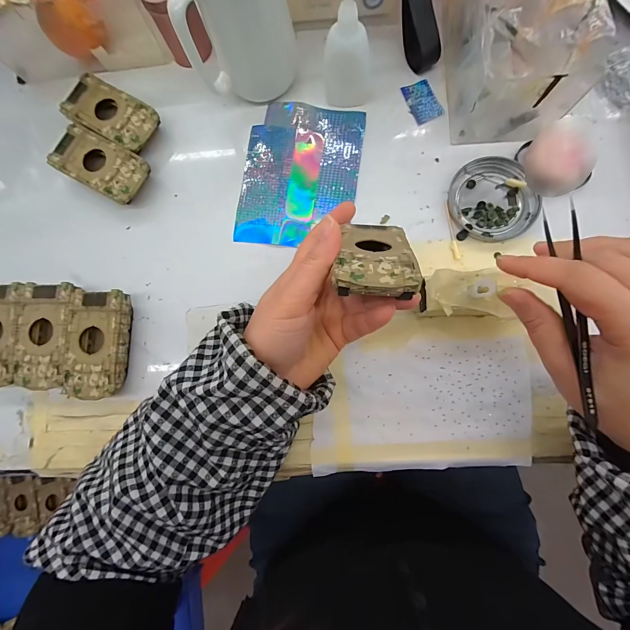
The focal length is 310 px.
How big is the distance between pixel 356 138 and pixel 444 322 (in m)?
0.201

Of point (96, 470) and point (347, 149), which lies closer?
point (96, 470)

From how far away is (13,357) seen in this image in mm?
283

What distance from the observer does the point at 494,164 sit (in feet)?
0.943

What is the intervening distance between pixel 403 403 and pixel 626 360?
150mm

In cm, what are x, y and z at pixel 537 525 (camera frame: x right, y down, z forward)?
(31.1, 29.3, 42.9)

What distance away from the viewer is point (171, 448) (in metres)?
0.203

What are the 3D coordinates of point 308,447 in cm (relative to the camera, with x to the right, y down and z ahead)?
(-0.5, 11.6, 27.0)

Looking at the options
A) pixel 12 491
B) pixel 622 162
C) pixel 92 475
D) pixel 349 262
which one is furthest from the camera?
pixel 12 491

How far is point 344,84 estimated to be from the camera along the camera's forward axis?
293 millimetres

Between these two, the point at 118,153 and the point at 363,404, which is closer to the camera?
the point at 363,404

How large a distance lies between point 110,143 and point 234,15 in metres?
0.164

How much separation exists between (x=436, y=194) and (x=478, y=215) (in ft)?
0.141

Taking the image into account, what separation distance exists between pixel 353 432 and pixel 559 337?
167 mm

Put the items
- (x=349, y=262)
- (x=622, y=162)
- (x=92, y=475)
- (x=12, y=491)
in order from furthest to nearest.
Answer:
(x=12, y=491) → (x=622, y=162) → (x=92, y=475) → (x=349, y=262)

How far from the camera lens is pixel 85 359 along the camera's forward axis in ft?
0.911

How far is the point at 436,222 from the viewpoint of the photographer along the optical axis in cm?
29.0

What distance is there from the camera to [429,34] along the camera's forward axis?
28.5cm

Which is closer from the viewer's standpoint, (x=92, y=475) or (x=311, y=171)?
(x=92, y=475)

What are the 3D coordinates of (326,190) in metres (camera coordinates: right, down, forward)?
(0.012, -0.123, 0.304)

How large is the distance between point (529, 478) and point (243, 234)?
1.698 feet

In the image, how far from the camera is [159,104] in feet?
1.076

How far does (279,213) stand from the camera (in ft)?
0.999
